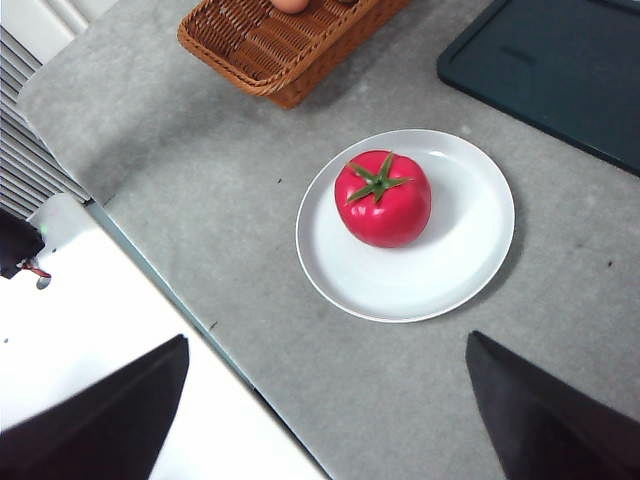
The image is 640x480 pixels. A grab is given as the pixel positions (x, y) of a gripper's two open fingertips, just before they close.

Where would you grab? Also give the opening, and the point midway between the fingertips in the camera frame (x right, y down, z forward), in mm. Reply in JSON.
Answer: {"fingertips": [[332, 218], [437, 181]], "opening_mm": 90, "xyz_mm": [46, -31, 369]}

